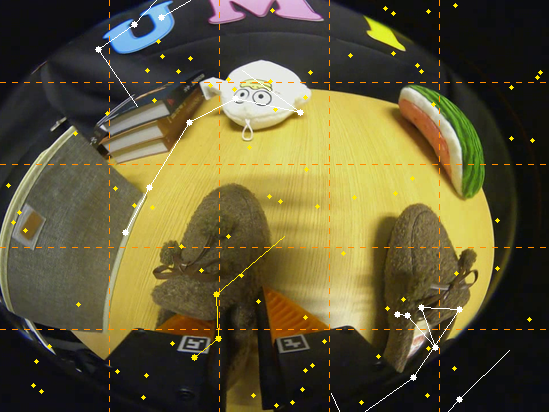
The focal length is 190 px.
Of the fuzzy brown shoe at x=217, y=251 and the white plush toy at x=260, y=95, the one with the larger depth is the white plush toy.
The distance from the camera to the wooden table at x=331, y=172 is 24.5 cm.
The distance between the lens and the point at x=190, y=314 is 8.4 cm.
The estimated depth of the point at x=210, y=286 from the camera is 10.0 cm.
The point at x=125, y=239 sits 20.7 cm from the camera.
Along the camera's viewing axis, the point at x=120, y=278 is 17.4 cm out.
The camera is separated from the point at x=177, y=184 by 26.1 cm.
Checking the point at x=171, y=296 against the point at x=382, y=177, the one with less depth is the point at x=171, y=296.
